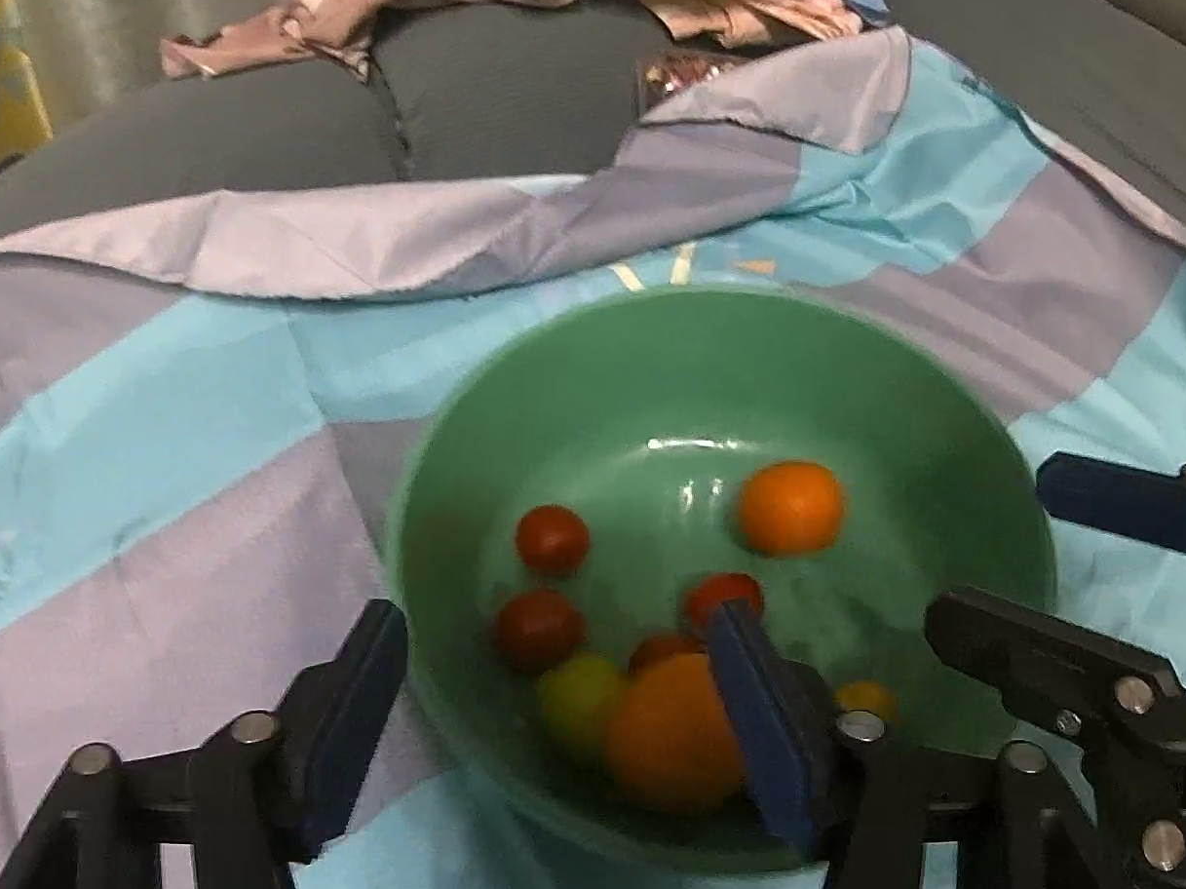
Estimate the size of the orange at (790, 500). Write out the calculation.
Real size ≈ 3.5 cm
Opposite edges: (790, 461), (790, 555)
Size in the image = 555 - 461 = 94 px
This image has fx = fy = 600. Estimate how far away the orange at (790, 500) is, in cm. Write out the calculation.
Depth = focal length × real size / size in the image = 600 × 3.5 / 94 = 22.3 cm
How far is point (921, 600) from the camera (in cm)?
19.8
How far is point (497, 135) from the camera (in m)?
0.454
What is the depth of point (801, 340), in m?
0.228
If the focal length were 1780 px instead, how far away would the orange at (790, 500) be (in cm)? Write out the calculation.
Depth = focal length × real size / size in the image = 1780 × 3.5 / 94 = 66.3 cm
